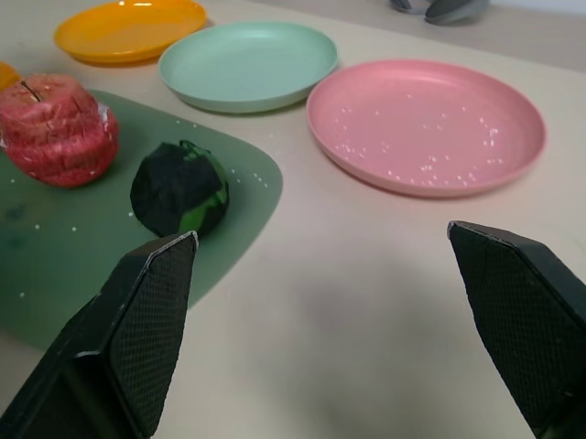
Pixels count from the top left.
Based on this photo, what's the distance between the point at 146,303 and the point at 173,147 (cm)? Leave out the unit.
17.3
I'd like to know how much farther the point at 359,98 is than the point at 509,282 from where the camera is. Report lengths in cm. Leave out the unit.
28.1
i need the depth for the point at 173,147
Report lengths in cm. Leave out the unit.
22.4
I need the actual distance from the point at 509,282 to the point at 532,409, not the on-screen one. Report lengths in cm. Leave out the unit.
2.4
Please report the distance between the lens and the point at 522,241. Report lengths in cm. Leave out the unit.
7.6
